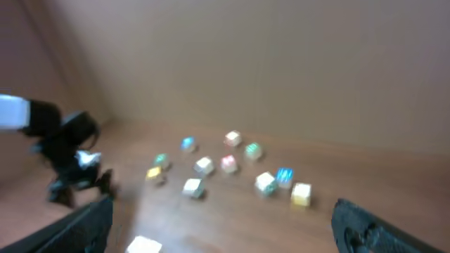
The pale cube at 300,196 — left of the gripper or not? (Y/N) N.
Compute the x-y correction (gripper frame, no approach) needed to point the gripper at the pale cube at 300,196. 15.0 cm right and 23.9 cm down.
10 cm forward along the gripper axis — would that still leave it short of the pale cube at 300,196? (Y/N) Y.
